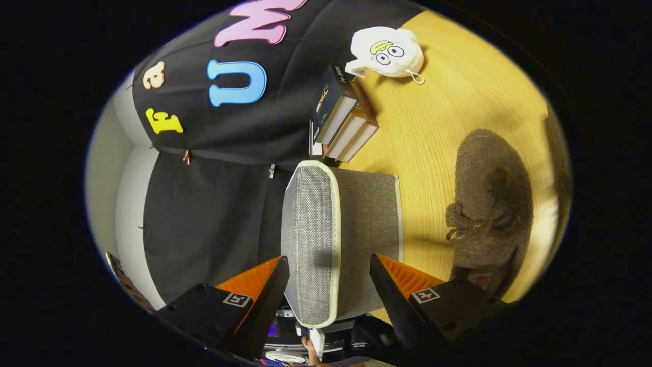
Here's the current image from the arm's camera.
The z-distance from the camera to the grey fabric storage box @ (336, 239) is 0.173 m.
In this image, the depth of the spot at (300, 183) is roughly 0.203 m.
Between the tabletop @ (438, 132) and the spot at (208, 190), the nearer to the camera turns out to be the tabletop @ (438, 132).
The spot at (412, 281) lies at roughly 0.087 m from the camera.
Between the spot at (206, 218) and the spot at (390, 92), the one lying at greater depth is the spot at (206, 218).
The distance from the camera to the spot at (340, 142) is 0.393 m.
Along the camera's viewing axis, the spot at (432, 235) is 0.199 m out.
